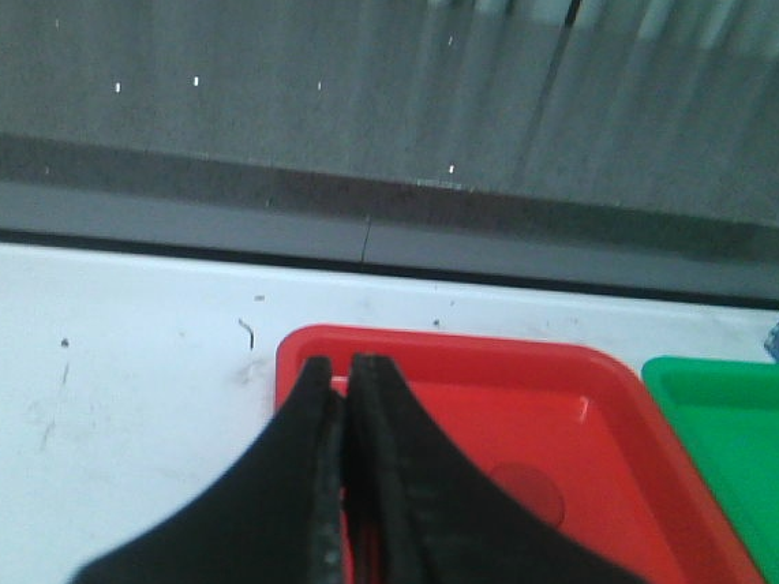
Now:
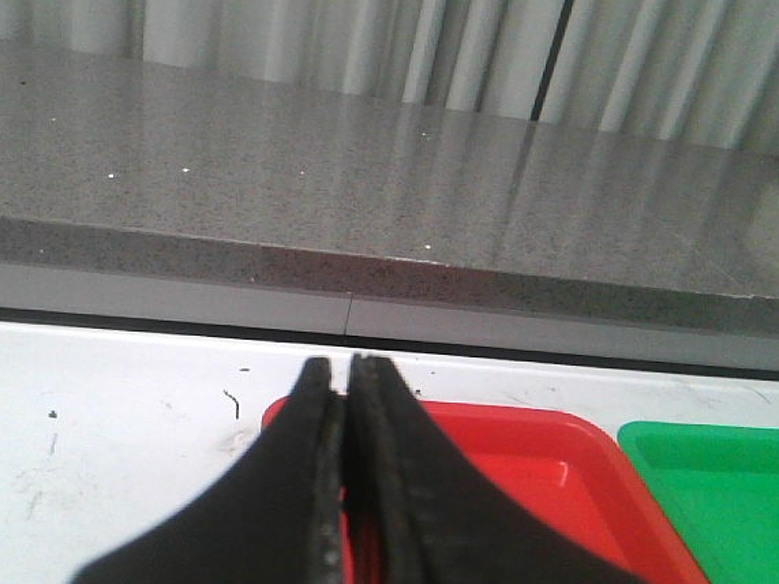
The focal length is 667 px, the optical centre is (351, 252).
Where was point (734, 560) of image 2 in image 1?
[755, 501]
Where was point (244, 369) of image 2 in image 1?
[259, 297]
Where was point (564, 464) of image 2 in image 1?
[584, 400]
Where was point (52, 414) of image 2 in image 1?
[64, 342]
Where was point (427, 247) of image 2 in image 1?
[451, 169]
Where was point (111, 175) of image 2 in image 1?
[118, 86]
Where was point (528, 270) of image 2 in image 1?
[558, 197]
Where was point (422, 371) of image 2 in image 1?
[441, 302]
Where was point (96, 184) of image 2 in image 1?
[102, 97]
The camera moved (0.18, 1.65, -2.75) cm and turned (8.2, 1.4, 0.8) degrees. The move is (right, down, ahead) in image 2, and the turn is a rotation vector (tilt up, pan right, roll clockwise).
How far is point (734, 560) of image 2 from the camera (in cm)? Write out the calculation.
Same point in image 1: (755, 501)
Lens distortion: small
With the camera's turn undone = (755, 501) rotated by (-8.2, -1.4, -0.8) degrees = (763, 606)
Parallax in y = 606 - 560 = 46 px
Pixels from centre = 606 - 252 = 354 px
Depth = (focal length * move down - pixels from centre * move ahead) / parallax = (667 * 1.65 - 354 * (-2.75)) / 46 = (1100.55 - (-973.5)) / 46 = 2074.05 / 46 = 45.1 cm
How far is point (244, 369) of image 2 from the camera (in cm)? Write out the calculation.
Same point in image 1: (259, 297)
Lens distortion: small
With the camera's turn undone = (259, 297) rotated by (-8.2, -1.4, -0.8) degrees = (242, 396)
Parallax in y = 396 - 369 = 27 px
Pixels from centre = 396 - 252 = 144 px
Depth = (focal length * move down - pixels from centre * move ahead) / parallax = (667 * 1.65 - 144 * (-2.75)) / 27 = (1100.55 - (-396)) / 27 = 1496.55 / 27 = 55.4 cm
